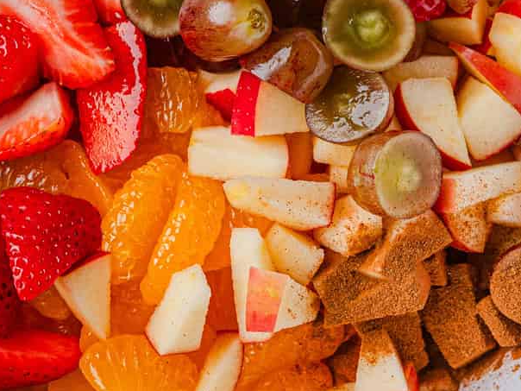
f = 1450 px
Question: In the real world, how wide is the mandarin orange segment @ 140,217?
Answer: The width across the mandarin orange segment @ 140,217 works out to 13 mm.

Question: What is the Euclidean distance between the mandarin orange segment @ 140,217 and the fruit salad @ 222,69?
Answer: The estimated distance from the fruit salad @ 222,69 to the mandarin orange segment @ 140,217 is 39 mm.

